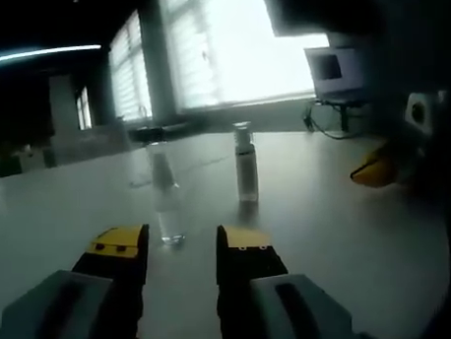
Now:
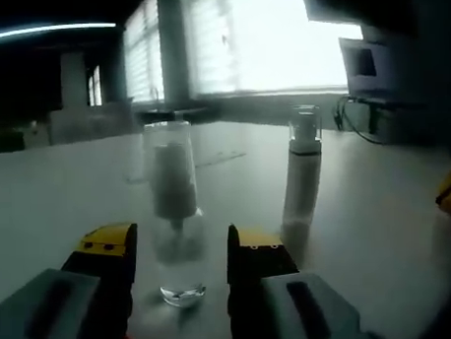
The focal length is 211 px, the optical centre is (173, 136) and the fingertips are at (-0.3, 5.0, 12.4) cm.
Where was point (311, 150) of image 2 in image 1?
[245, 151]
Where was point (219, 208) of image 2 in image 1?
[206, 207]
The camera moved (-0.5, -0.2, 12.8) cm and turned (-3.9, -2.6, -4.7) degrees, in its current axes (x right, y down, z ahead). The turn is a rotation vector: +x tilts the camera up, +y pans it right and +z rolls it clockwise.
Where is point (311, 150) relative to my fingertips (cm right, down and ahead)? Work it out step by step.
Match in image 1: (245, 151)
Lens distortion: too large to triangulate
Estimated depth ≈ 15.6 cm
Right of the camera ≈ 12.1 cm
Down from the camera ≈ 1.2 cm
Offset = (right, down, depth) - fingertips = (12.1, 1.2, 15.6) - (-0.3, 5.0, 12.4) = (12.4, -3.8, 3.2) cm
Is that point where the fingertips would close? no
